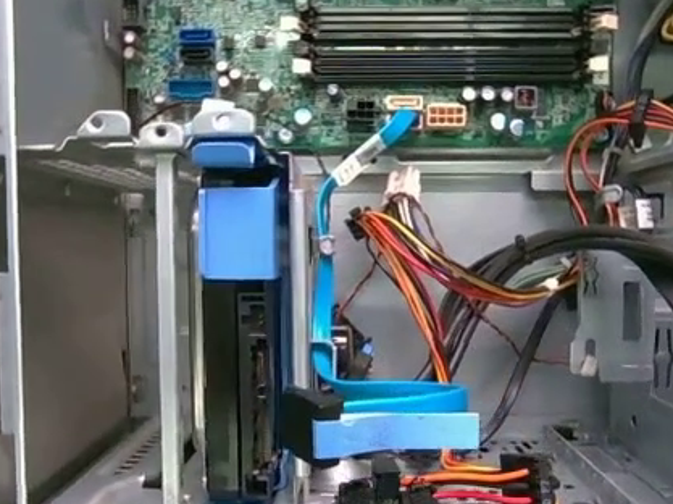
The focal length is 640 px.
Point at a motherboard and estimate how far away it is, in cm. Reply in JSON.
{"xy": [326, 5], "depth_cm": 32.2}
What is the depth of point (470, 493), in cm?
17.4
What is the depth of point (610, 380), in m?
0.286
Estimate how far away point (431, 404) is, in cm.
20.0
